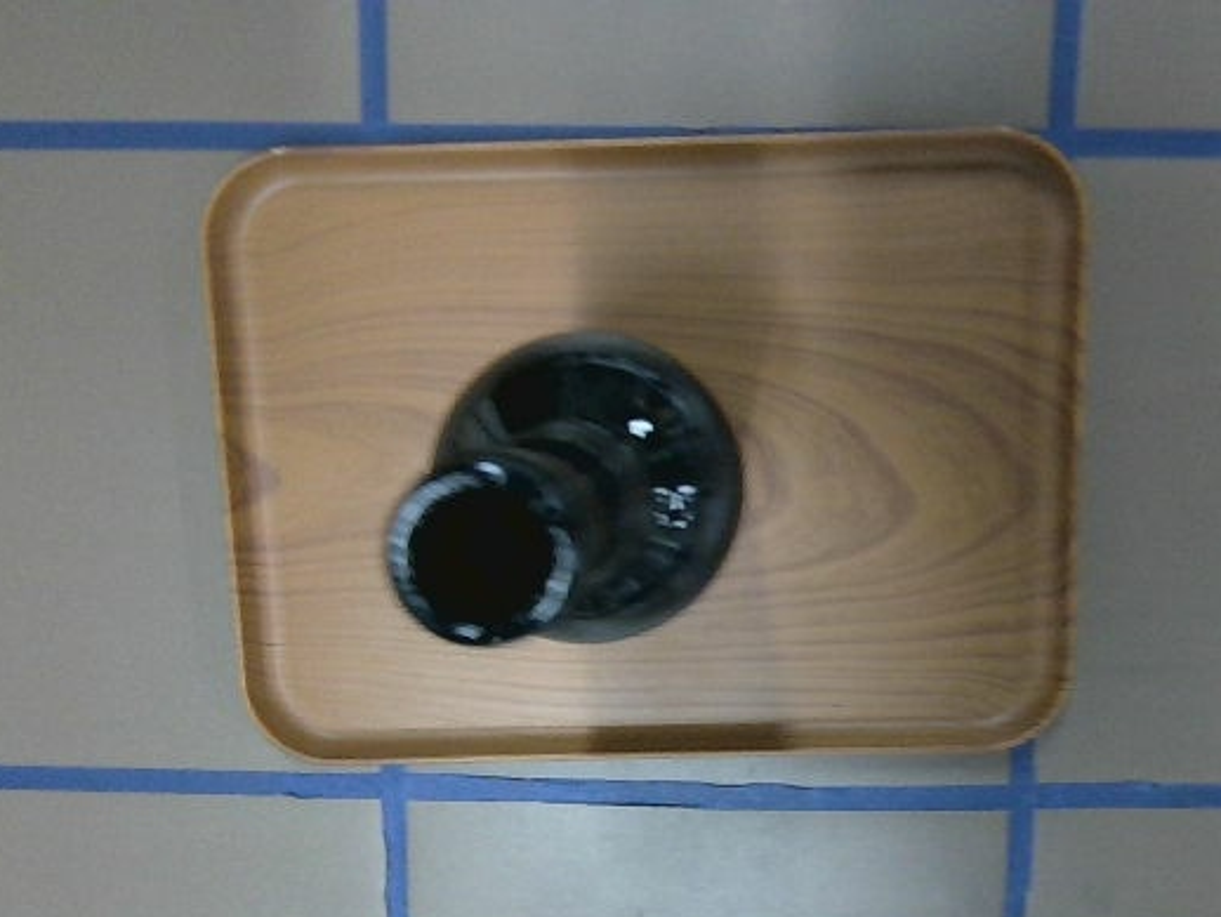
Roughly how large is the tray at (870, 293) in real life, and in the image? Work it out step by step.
True size ≈ 31.2 cm
Edges: (227, 458), (1076, 437)
Apparent size = √((1076 - 227)² + (458 - 437)²) = 849 px
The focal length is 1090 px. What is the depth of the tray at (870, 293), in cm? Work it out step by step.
Depth = focal length × true size / apparent size = 1090 × 31.2 / 849 = 40.1 cm
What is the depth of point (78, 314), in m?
0.400
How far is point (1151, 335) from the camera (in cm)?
39.5
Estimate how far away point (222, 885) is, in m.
0.433
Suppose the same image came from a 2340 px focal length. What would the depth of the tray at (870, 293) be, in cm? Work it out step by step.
Depth = focal length × true size / apparent size = 2340 × 31.2 / 849 = 86.0 cm
